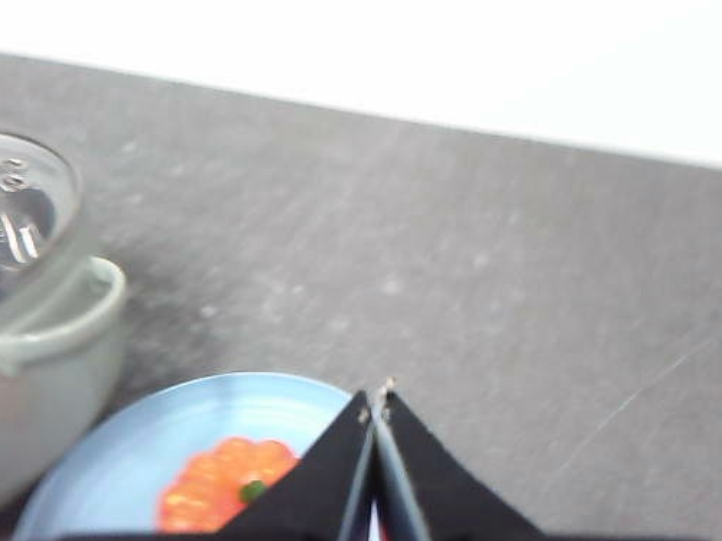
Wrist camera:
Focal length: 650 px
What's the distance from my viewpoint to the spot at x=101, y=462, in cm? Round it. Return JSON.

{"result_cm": 36}

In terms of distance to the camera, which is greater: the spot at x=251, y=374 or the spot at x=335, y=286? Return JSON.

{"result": "spot at x=335, y=286"}

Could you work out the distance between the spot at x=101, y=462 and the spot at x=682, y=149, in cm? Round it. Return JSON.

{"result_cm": 66}

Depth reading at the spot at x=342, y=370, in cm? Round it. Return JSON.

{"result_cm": 45}

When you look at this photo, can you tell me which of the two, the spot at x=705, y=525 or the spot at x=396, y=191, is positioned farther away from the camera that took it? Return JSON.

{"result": "spot at x=396, y=191"}

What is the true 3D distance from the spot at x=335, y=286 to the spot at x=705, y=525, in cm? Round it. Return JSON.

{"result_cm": 30}

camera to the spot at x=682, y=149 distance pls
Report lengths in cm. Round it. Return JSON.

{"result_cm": 72}

